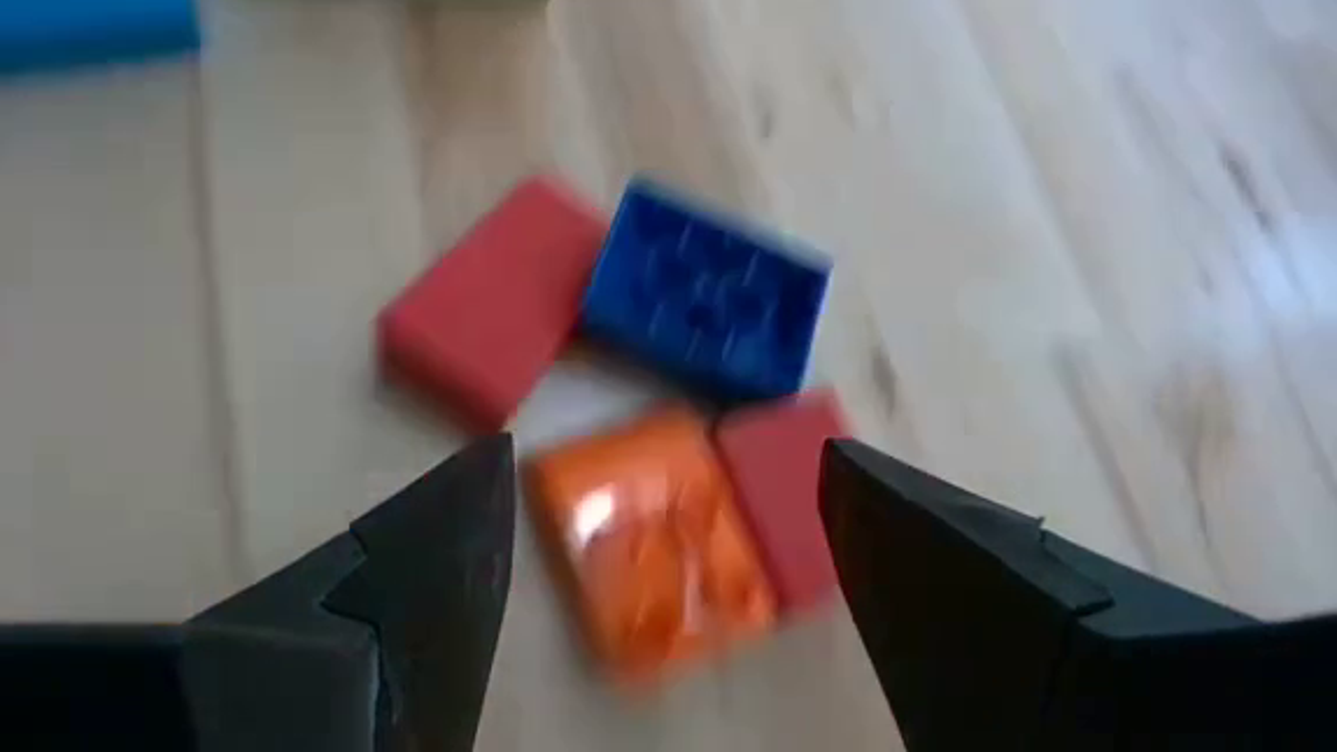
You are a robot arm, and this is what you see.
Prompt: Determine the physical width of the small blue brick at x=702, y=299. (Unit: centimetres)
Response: Roughly 4.7 cm

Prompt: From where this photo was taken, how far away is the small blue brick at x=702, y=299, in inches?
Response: Roughly 6.1 in

